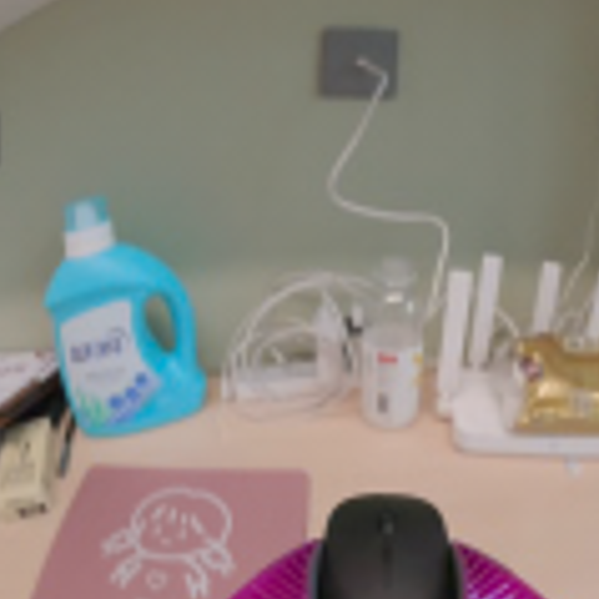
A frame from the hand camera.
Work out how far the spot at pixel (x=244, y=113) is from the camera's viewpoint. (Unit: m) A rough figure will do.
0.49

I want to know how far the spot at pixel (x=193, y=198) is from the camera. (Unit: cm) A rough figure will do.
53

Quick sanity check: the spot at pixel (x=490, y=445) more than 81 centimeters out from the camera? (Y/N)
N

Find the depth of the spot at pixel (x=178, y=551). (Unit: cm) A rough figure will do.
34

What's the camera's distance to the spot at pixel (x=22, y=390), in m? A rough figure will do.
0.47

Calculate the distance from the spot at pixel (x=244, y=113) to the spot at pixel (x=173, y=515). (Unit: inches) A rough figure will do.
17

